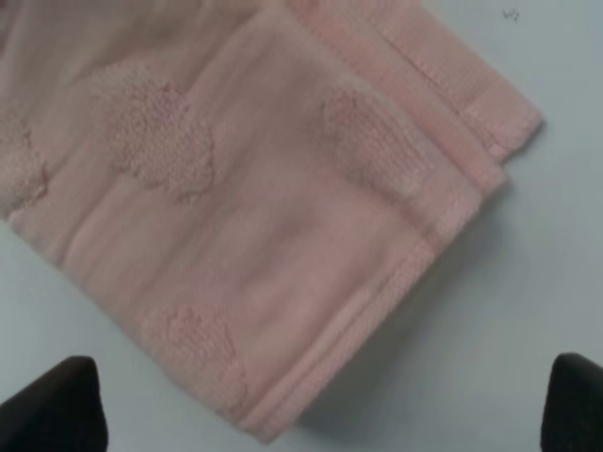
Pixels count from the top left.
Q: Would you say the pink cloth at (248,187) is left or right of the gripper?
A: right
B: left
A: B
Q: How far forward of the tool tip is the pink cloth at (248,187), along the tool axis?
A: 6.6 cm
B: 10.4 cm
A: A
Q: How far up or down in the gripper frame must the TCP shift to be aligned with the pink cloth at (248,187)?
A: Up: 1.8 cm.
